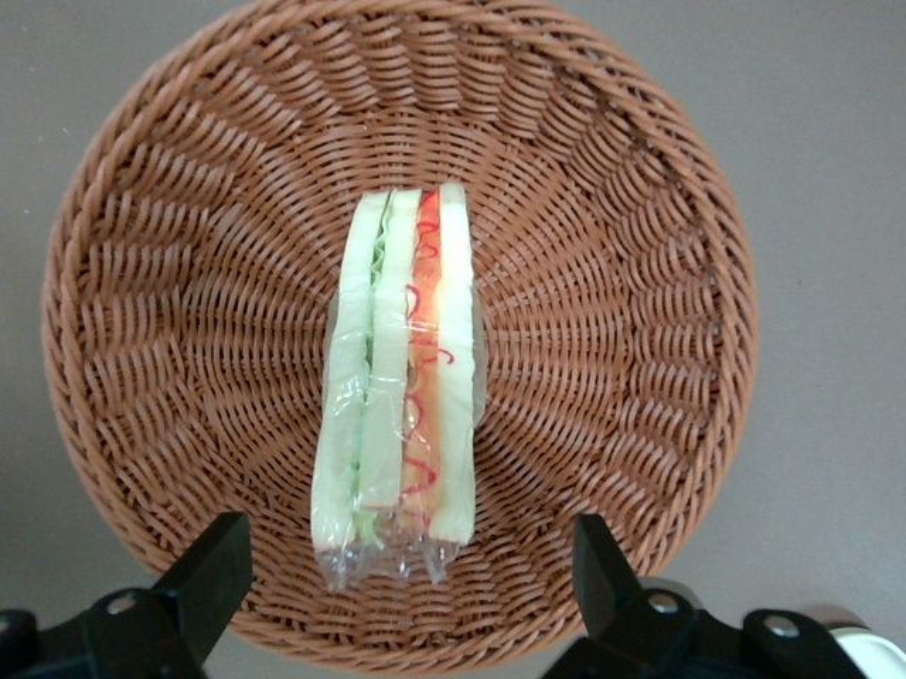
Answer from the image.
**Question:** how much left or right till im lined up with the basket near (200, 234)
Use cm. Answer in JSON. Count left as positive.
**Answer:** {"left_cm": 10.8}

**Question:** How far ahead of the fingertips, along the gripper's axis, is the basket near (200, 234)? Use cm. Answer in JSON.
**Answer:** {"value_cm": 11.1}

